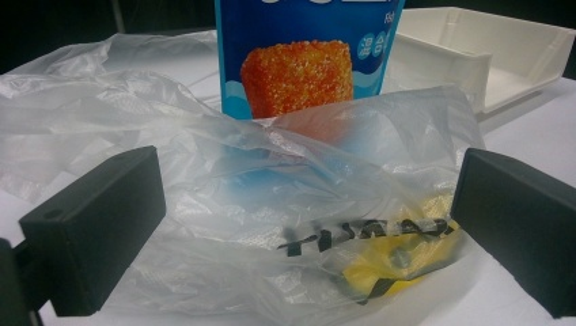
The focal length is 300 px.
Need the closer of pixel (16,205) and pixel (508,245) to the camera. Pixel (508,245)
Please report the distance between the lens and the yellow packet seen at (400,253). About 148 millimeters
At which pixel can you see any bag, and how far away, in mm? (272,178), 121 millimeters
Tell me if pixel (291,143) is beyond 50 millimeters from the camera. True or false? True
